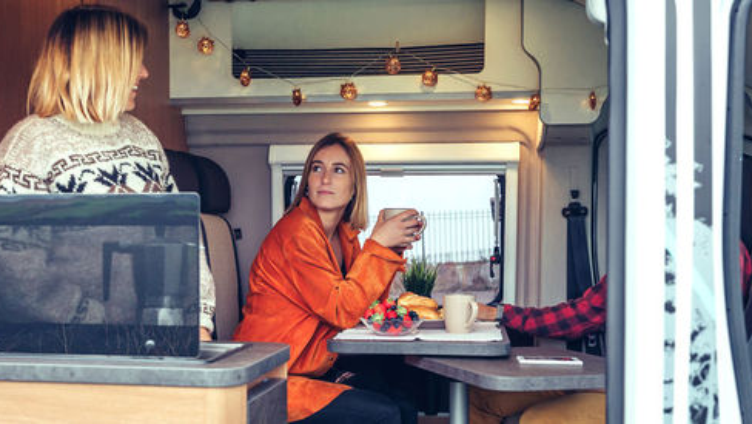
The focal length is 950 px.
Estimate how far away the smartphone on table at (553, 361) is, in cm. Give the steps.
Endpoints: (515, 360), (583, 361)
Physical size ≈ 14.6 cm
Apparent size = √((583 − 515)² + (361 − 360)²) = 68 px
Distance from the camera = focal length × physical size ÷ apparent size = 950 × 14.6 ÷ 68 = 204.0 cm
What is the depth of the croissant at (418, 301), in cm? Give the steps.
Endpoints: (397, 298), (439, 305)
Physical size ≈ 13.3 cm
Apparent size = √((439 − 397)² + (305 − 298)²) = 43 px
Distance from the camera = focal length × physical size ÷ apparent size = 950 × 13.3 ÷ 43 = 293.8 cm
